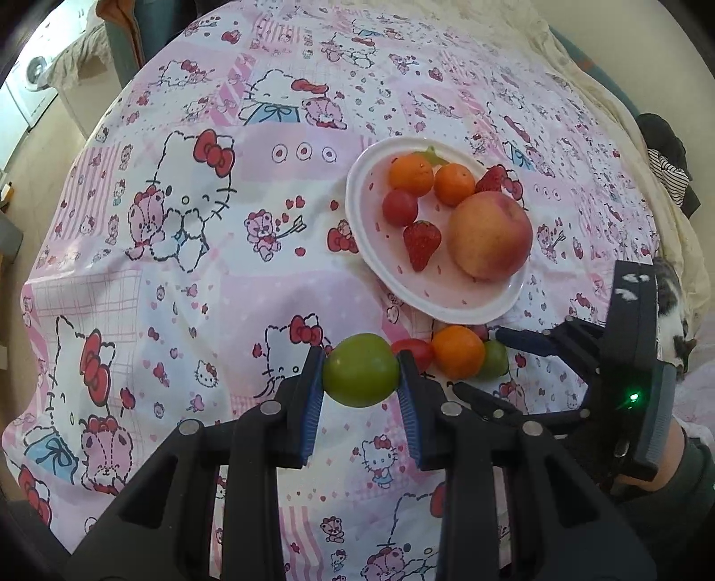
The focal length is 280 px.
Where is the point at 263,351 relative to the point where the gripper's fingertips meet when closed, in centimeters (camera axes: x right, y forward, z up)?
(-6.2, 3.7, -0.8)

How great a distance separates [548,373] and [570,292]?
11.5 cm

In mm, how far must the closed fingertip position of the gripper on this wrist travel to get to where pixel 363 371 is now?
29

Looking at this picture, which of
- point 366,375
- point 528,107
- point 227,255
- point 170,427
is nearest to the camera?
point 366,375

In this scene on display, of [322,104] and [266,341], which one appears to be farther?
[322,104]

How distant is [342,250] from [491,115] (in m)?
0.33

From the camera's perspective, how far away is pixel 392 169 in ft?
0.78

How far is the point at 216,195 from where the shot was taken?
0.669ft

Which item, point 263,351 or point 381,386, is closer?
point 381,386

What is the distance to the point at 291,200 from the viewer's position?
0.22 metres

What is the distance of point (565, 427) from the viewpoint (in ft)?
0.38

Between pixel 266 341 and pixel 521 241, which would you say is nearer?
pixel 266 341

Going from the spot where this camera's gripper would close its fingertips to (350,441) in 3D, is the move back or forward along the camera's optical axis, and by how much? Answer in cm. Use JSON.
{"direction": "forward", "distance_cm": 3.3}

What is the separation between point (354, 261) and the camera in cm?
21.5

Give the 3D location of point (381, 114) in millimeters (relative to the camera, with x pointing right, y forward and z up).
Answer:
(26, 275, 200)

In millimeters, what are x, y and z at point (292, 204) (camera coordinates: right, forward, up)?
(-55, 218, 68)

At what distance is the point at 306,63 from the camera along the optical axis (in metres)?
0.28

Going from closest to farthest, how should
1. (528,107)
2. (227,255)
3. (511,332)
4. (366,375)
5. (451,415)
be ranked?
1. (451,415)
2. (366,375)
3. (227,255)
4. (511,332)
5. (528,107)

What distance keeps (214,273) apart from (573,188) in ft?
1.62

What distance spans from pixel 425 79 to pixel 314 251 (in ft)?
1.13

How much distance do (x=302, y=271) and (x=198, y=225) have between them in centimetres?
10.0

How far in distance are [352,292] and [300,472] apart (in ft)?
0.44

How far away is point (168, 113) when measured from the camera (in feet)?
0.60

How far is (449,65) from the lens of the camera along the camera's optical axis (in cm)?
36.3

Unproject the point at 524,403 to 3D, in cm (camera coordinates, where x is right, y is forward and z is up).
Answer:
(15.5, 20.8, -11.0)

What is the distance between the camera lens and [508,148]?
306 mm

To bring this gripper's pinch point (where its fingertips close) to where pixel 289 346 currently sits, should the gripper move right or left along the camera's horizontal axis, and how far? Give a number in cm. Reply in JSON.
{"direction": "left", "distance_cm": 4.7}
